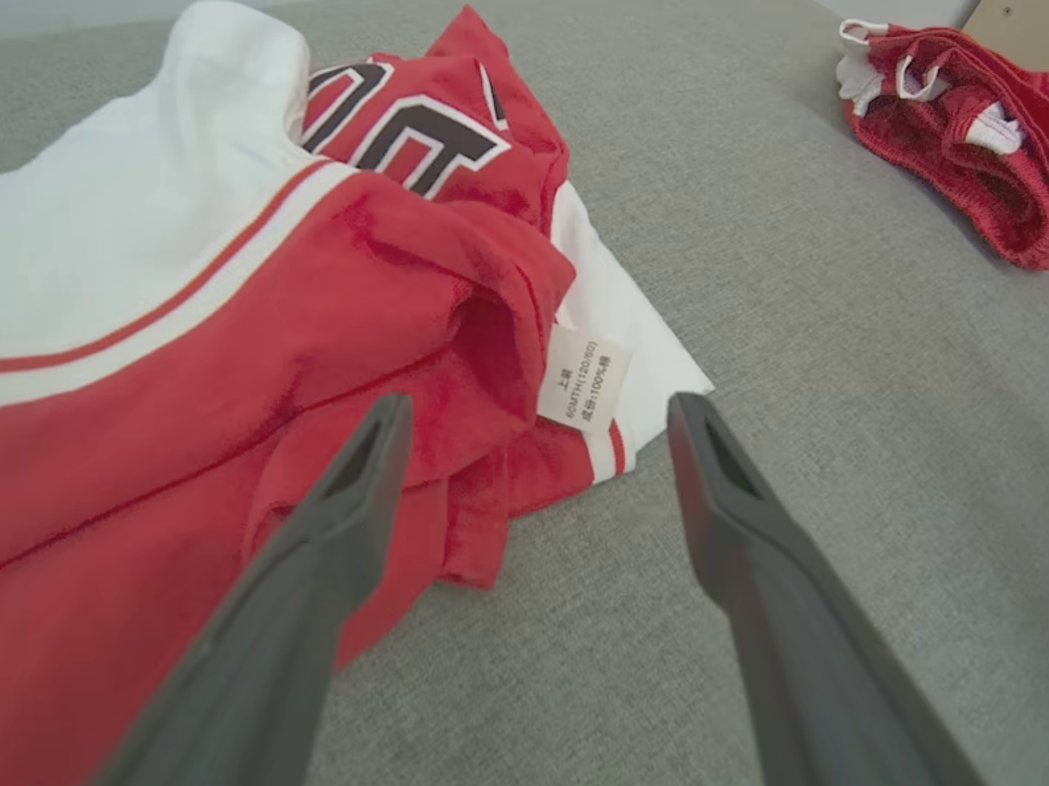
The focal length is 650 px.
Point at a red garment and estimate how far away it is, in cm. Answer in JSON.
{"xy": [1025, 176], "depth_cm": 29.5}
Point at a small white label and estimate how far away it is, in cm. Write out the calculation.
Pixel: (584, 358)
Endpoints: (568, 426), (593, 337)
Span in the image = sqrt((593 - 568)^2 + (426 - 337)^2) = 92 px
Actual span ≈ 2.5 cm
Distance = focal length * actual span / span in the image = 650 * 2.5 / 92 = 17.7 cm
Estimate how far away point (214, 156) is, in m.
0.151
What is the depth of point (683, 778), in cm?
15.3
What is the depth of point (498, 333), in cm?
14.4
